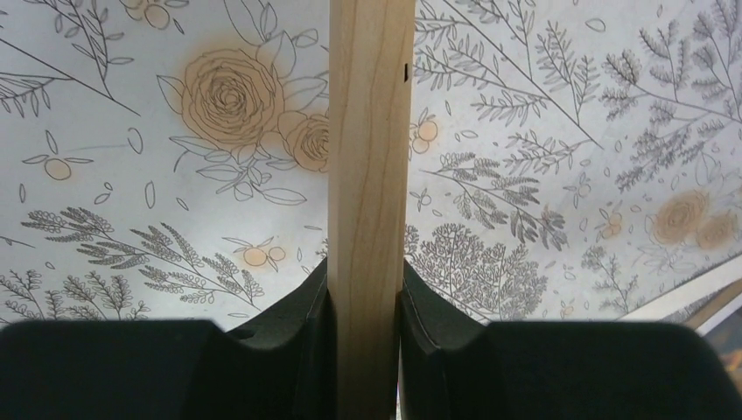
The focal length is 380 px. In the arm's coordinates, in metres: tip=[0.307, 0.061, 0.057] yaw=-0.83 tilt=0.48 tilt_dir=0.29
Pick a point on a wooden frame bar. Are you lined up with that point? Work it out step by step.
Wooden frame bar: pixel (372, 24)
Going straight down, the gripper lands at: (347, 211)
Error right in the image ≈ -0.007 m, ignoring height (the point only appears right of the landing spot because of the viewpoint)
Error up in the image ≈ 0.083 m
Image right, in the arm's axes = (cos(yaw), sin(yaw)) = (cos(-0.83), sin(-0.83)) = (0.675, -0.738)
Image up, in the arm's axes = (-sin(yaw), cos(yaw)) = (0.738, 0.675)
Move = error right × image right + error up × image up = -0.007 × (0.675, -0.738) + 0.083 × (0.738, 0.675) = (0.057, 0.061) m
Goal = tip + move = (0.307, 0.061) + (0.057, 0.061) = (0.364, 0.122) m
Length of the move = √(0.057² + 0.061²) = 0.083 m
Lined up (within 0.02 m)? 0.083 ≥ 0.02, so no
